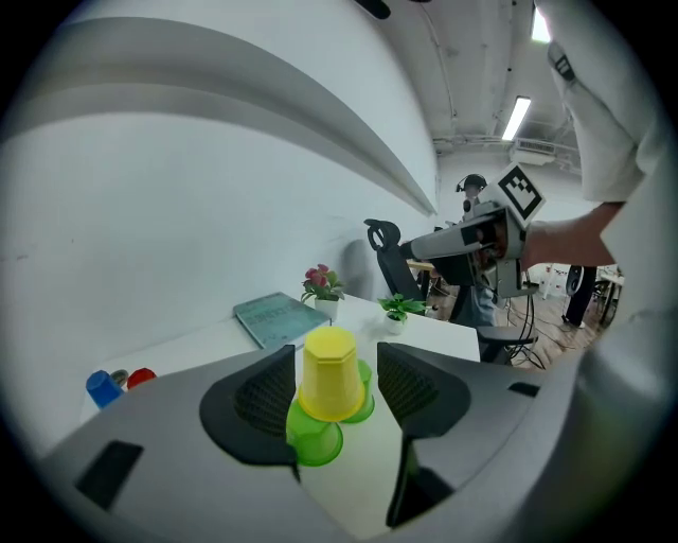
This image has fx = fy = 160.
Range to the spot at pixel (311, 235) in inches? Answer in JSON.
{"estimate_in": 25.3}
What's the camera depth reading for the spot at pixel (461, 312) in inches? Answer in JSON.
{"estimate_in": 34.8}
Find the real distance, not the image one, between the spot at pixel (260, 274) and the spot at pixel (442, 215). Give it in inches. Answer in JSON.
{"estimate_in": 178.0}
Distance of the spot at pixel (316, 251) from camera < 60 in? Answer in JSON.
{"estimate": true}
